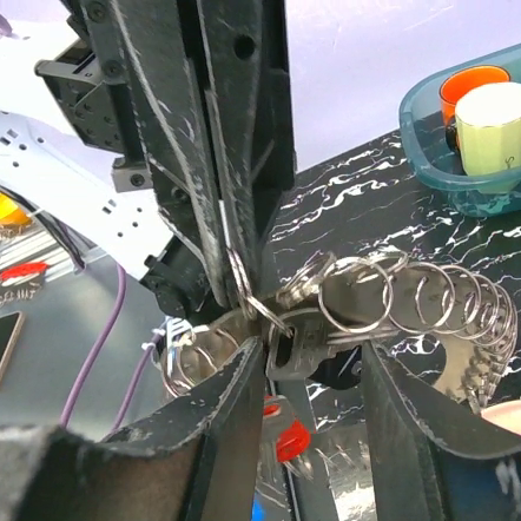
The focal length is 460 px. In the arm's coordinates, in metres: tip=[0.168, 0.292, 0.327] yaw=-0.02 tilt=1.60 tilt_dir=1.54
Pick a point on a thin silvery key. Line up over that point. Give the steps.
Thin silvery key: pixel (294, 360)
Where the gripper would land: (312, 348)
Error right in the image ≈ -0.006 m
Error up in the image ≈ -0.003 m
Image right, in the arm's axes = (cos(yaw), sin(yaw)) = (cos(-0.02), sin(-0.02)) = (1.000, -0.020)
Image up, in the arm's axes = (-sin(yaw), cos(yaw)) = (0.020, 1.000)
Move = error right × image right + error up × image up = -0.006 × (1.000, -0.020) + (-0.003) × (0.020, 1.000) = (-0.006, -0.003) m
Goal = tip + move = (0.168, 0.292) + (-0.006, -0.003) = (0.162, 0.289) m
Distance to move = √((-0.006)² + (-0.003)²) = 0.007 m
Lined up already (within 0.02 m)? 0.007 < 0.02, so yes
